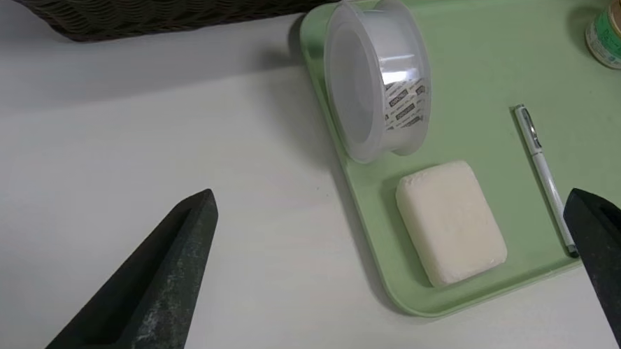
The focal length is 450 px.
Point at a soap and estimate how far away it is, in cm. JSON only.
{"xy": [443, 205], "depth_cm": 32.7}
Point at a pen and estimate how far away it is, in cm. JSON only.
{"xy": [526, 126], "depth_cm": 39.1}
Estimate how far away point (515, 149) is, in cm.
38.9
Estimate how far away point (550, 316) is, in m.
0.35
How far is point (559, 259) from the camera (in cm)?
36.8
